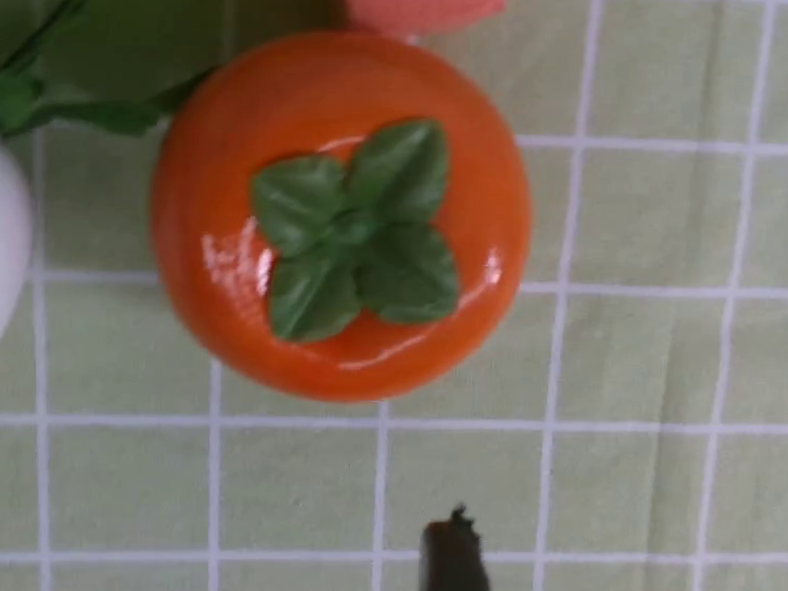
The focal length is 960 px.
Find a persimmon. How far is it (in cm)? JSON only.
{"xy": [317, 89], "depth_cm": 20.2}
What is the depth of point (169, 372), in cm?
27.0
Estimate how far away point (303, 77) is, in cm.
20.3
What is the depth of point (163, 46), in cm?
25.3
